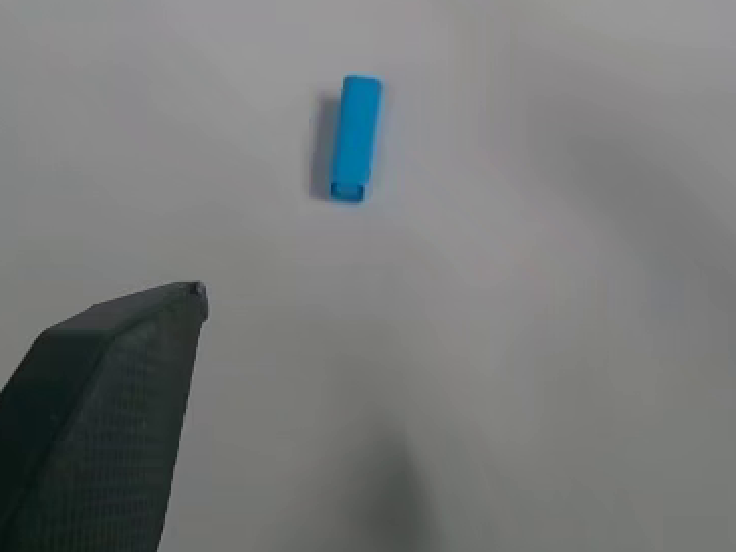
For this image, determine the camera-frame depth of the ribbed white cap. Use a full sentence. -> I don't see the ribbed white cap anywhere in the frame.
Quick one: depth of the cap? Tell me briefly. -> 0.190 m, roughly.
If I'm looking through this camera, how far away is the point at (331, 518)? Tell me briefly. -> Somewhere near 0.142 m.
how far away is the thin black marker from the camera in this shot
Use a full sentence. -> I can't find the thin black marker in this picture.
